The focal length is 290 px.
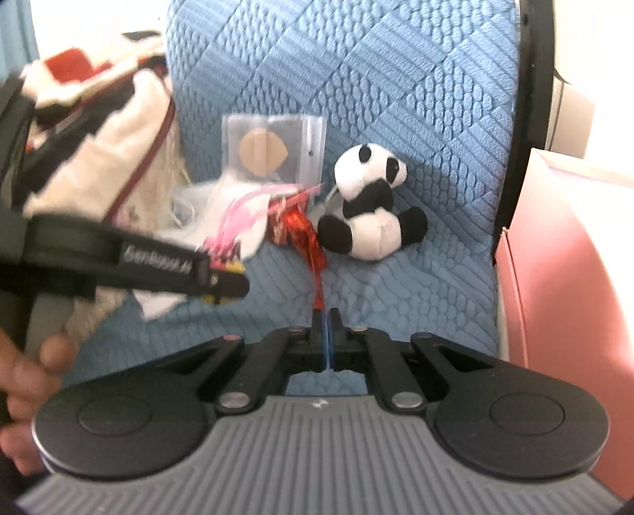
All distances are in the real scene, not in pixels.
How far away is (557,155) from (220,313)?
0.315 metres

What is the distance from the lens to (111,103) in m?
0.253

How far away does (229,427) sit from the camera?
0.149 ft

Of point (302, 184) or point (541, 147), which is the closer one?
point (541, 147)

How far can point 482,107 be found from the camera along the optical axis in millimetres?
197

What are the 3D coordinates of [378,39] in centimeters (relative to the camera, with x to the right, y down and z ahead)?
(4.6, -16.8, 19.8)

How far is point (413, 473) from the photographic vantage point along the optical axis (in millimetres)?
34

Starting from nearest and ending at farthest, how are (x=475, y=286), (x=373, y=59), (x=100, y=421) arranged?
(x=100, y=421)
(x=373, y=59)
(x=475, y=286)

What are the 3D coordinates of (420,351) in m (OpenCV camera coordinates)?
(0.028, 0.031, 0.077)

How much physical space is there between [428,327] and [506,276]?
9.0 centimetres

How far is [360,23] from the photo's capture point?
194 mm

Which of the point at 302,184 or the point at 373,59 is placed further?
the point at 302,184

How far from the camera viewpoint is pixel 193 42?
9.27 inches

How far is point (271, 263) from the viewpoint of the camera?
0.282m

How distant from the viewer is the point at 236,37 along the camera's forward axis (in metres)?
0.227

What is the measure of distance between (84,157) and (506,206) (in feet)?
1.341

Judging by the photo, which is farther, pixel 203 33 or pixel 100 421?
pixel 203 33

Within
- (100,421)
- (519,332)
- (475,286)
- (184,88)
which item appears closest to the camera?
(100,421)

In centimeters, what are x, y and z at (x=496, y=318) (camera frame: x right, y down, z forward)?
(14.6, 6.4, 21.1)

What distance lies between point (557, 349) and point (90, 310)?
0.387 meters

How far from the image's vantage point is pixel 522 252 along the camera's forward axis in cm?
19.7

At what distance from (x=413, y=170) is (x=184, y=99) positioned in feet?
0.850

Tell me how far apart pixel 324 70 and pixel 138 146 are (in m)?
0.207
